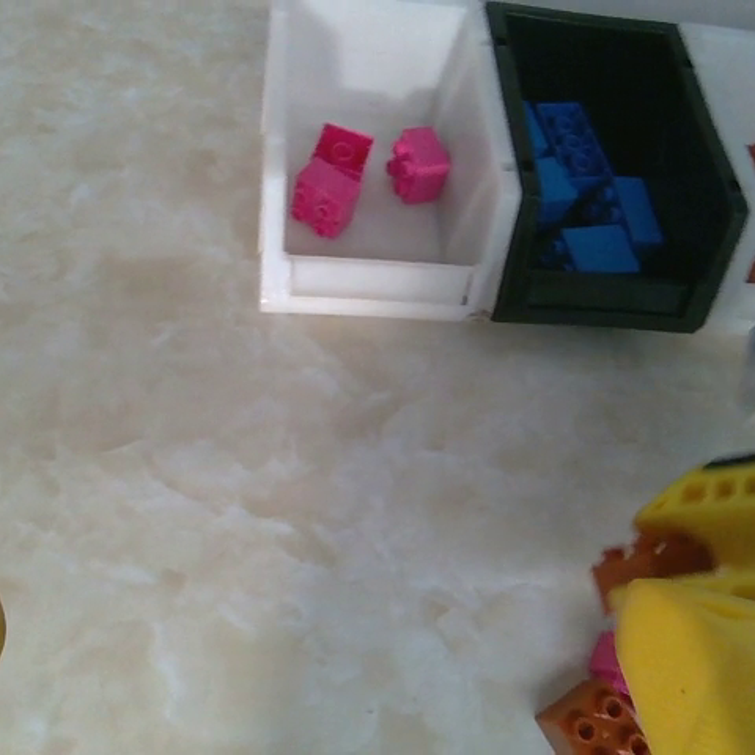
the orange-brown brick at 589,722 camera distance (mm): 255
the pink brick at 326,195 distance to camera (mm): 337
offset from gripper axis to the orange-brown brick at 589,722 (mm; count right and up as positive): (+117, -167)
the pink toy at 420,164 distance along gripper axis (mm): 305
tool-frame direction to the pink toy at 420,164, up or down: up
